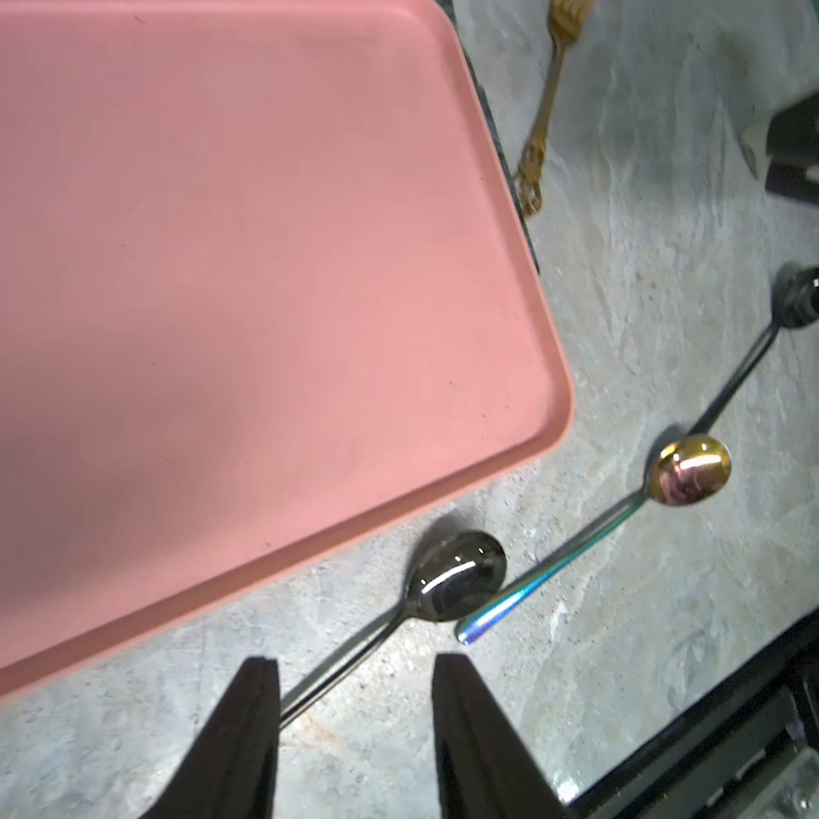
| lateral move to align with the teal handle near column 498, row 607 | Right by 7.4 centimetres. |
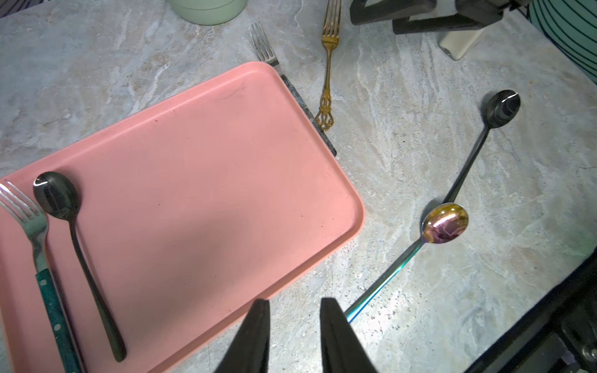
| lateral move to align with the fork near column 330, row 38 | Right by 5.7 centimetres. |
